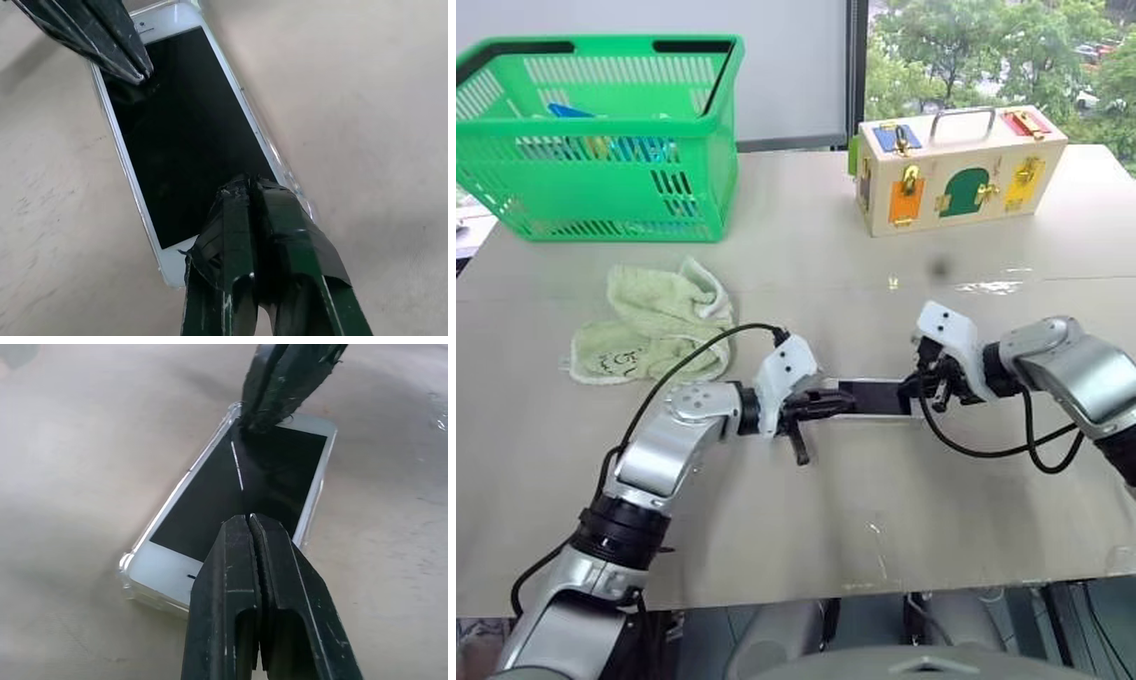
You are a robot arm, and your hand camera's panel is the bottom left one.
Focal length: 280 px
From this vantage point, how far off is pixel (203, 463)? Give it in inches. 5.3 inches
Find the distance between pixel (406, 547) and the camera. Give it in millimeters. 119 millimeters
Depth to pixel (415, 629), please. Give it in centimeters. 10.0 centimeters
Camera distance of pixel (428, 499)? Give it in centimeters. 13.5 centimeters
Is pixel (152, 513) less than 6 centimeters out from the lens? No
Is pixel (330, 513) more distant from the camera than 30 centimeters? No
